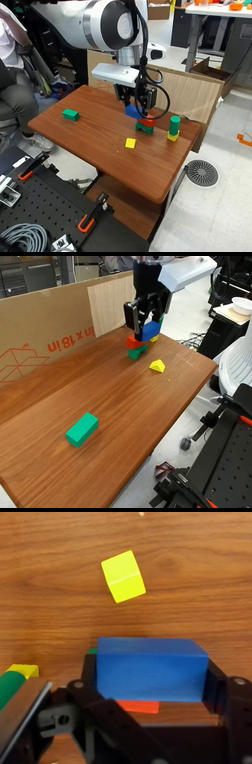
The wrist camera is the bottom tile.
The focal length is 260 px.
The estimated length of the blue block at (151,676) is 62 millimeters.
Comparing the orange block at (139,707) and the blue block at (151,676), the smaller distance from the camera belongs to the blue block.
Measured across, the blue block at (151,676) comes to 38 millimeters.
